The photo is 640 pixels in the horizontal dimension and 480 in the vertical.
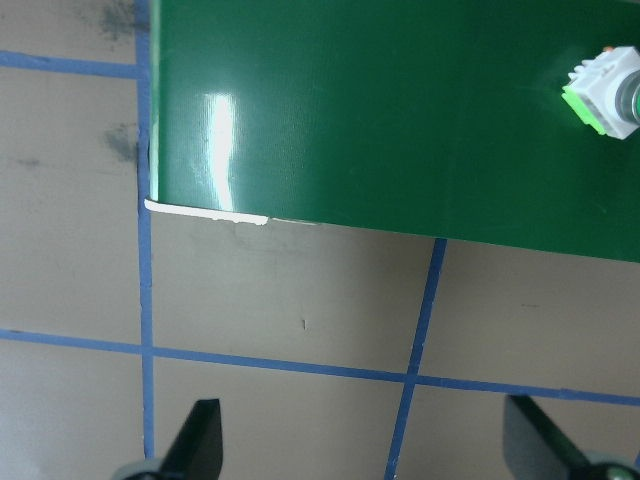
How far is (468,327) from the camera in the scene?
15.90 inches

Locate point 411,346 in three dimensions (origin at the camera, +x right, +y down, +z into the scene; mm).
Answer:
(76, 97, 412)

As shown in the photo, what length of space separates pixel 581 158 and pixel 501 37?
90 millimetres

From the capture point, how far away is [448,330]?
40.5 centimetres

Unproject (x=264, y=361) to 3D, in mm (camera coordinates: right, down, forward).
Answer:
(-56, 113, 420)

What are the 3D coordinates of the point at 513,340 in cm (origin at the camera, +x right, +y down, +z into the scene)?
(16.5, 9.1, 40.7)

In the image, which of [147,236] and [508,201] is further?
[147,236]

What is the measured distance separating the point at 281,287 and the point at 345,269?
2.25 inches

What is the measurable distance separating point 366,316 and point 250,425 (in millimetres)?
162

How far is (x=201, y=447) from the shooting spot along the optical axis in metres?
0.121

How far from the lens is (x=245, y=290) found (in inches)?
15.61

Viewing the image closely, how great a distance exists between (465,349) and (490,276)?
73 millimetres

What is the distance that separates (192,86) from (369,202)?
0.128 metres

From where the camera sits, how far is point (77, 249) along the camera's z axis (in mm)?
387

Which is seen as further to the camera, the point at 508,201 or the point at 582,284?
the point at 582,284

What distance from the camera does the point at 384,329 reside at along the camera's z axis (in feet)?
1.334

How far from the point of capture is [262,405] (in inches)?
17.21

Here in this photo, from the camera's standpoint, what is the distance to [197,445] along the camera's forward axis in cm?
11.8

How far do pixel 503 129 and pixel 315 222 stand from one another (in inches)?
5.08

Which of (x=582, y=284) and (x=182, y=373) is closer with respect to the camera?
(x=582, y=284)

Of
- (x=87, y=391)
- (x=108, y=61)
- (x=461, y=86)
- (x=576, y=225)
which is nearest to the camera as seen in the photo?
(x=461, y=86)

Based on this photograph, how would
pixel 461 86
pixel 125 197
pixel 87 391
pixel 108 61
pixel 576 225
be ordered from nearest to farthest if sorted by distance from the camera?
pixel 461 86, pixel 576 225, pixel 108 61, pixel 125 197, pixel 87 391

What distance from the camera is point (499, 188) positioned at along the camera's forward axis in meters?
0.292
